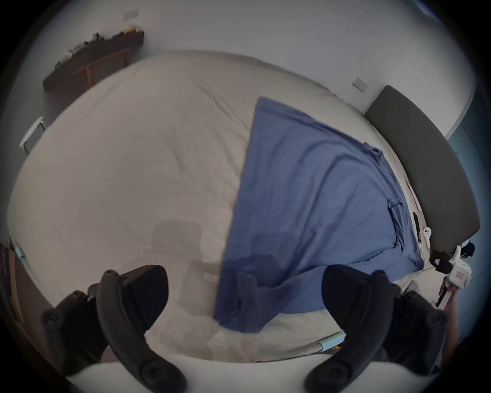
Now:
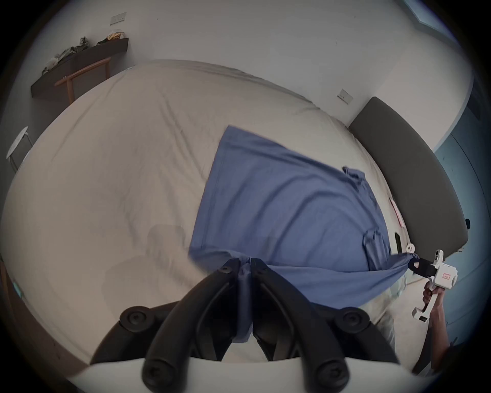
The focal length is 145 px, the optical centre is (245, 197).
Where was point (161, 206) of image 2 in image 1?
[211, 145]
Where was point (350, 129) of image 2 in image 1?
[366, 117]
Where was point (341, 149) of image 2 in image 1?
[359, 130]
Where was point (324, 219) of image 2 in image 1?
[353, 176]
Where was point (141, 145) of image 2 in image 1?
[184, 104]
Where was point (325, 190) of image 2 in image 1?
[350, 154]
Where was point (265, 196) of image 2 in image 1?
[302, 147]
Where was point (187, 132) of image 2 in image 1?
[225, 98]
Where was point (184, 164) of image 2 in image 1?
[228, 118]
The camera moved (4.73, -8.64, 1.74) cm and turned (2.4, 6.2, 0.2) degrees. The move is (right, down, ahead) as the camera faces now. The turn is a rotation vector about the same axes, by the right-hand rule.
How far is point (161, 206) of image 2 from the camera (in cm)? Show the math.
Same point in image 1: (211, 145)
Lens distortion: too large to triangulate
Estimated depth ≈ 19.2 cm
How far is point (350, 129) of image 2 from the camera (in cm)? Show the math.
Same point in image 1: (366, 117)
Lens distortion: too large to triangulate
Estimated depth ≈ 115.7 cm
